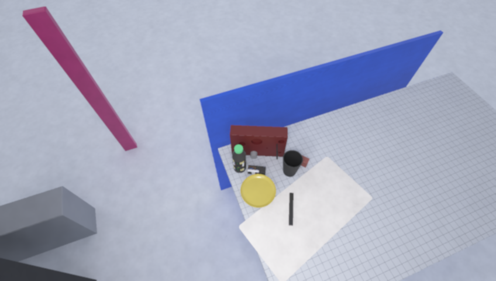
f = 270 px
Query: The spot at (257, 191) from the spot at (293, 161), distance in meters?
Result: 0.181 m
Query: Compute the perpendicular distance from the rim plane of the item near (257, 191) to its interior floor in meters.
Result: 0.011 m
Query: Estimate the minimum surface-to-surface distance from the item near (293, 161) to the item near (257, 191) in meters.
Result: 0.058 m
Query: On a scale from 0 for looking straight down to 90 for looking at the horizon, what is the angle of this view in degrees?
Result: 33 deg
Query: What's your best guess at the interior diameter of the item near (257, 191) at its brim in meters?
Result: 0.130 m
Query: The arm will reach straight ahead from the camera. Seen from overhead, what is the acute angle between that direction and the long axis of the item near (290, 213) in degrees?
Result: 7 deg
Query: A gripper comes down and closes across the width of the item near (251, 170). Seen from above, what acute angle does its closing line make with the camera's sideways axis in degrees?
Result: 83 deg
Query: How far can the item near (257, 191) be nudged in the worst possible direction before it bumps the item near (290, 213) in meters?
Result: 0.051 m
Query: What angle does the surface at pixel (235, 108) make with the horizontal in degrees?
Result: 90 deg
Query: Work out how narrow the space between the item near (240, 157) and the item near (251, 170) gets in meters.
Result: 0.008 m
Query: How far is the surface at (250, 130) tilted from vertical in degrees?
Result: 90 deg
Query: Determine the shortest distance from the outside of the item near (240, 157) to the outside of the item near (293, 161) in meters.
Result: 0.135 m
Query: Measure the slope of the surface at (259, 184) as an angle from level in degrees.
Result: 0 deg
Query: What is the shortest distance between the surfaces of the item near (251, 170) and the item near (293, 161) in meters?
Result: 0.065 m
